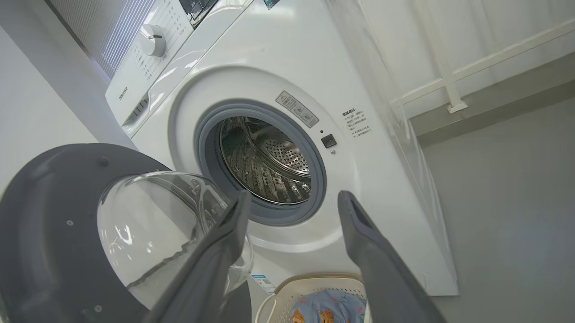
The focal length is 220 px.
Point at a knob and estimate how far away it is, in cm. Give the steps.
Location: (150, 35)
Opposite edges: (151, 24), (151, 55)
Size in the image = 55 − 24 = 31 px
Real size ≈ 5.1 cm
Depth = focal length × real size ÷ size in the image = 220 × 5.1 ÷ 31 = 36.2 cm
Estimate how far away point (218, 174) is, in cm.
57.6
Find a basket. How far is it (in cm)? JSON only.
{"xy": [302, 285], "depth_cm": 60.5}
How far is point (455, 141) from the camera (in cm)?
94.4
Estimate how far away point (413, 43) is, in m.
0.955
